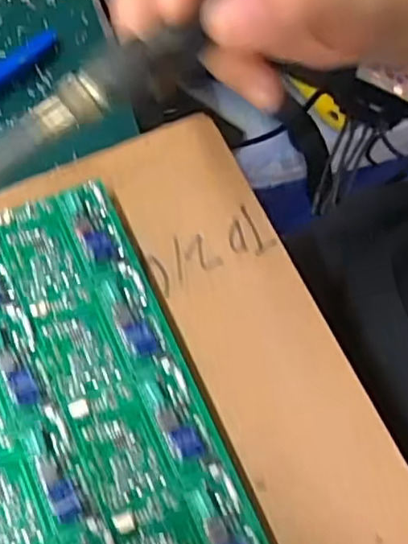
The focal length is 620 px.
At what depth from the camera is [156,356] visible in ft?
0.84

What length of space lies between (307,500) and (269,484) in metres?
0.02

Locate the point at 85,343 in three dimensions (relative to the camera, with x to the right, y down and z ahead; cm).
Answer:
(-5.0, 3.0, 25.4)

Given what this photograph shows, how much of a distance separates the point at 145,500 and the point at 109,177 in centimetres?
14.2

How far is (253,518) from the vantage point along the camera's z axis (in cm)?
24.2

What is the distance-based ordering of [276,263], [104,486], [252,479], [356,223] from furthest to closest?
[356,223]
[276,263]
[252,479]
[104,486]

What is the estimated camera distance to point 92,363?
25.2 cm

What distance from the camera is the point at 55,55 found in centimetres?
33.9

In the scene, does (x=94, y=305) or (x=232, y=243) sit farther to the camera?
(x=232, y=243)

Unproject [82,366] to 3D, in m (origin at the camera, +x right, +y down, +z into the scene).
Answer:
(-0.051, 0.039, 0.251)

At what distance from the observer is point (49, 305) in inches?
10.10

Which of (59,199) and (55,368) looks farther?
(59,199)

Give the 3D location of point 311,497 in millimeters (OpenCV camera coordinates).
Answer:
(42, 92, 260)

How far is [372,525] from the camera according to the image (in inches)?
10.18

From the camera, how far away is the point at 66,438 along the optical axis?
0.24m

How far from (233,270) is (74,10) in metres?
0.19

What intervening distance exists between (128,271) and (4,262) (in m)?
0.05

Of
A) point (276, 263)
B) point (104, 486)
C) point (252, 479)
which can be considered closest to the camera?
point (104, 486)

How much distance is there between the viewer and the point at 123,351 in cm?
25.5

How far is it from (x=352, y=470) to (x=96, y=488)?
0.11 meters

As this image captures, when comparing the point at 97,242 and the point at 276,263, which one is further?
the point at 276,263

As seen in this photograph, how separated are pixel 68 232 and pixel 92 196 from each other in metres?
0.02

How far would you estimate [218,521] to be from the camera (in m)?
0.24
